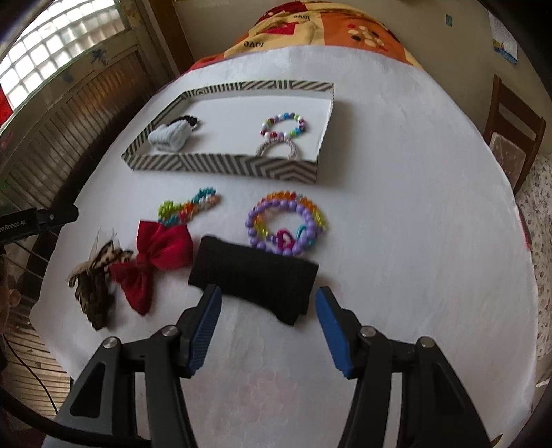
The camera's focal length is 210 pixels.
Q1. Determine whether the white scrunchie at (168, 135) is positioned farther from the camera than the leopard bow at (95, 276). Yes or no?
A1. Yes.

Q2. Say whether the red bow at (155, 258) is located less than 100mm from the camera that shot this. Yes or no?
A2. No.

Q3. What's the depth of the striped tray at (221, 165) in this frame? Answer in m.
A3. About 0.245m.

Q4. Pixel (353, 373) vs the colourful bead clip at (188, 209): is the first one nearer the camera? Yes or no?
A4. Yes.

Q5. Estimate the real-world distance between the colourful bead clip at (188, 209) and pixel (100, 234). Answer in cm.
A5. About 12.4cm.

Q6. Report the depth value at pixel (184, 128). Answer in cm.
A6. About 28.9cm.

